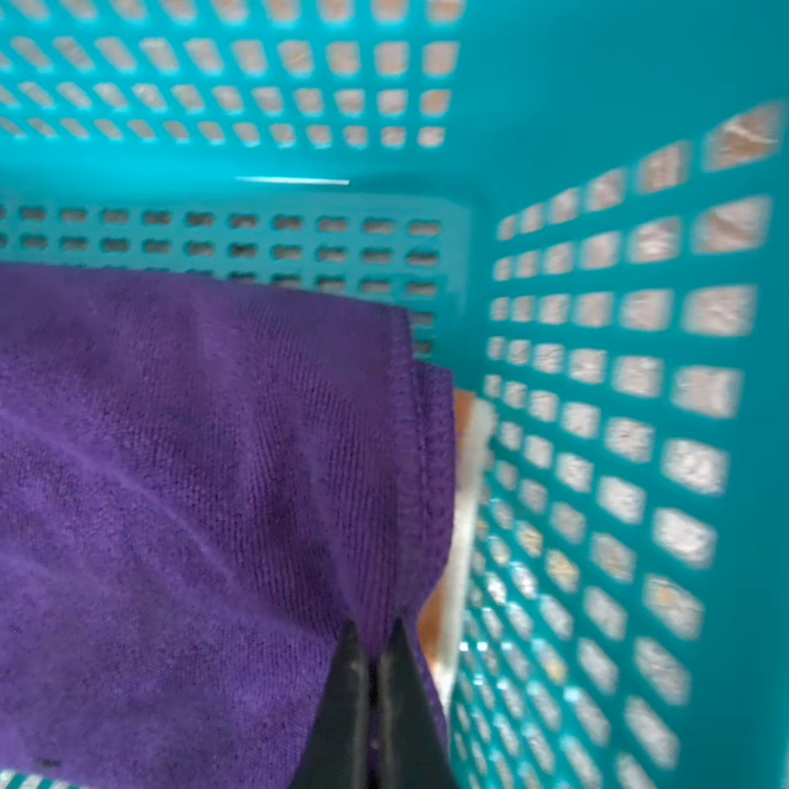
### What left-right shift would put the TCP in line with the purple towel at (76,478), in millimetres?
Looks like 85 mm left.

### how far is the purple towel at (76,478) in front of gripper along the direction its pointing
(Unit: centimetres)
4.4 cm.

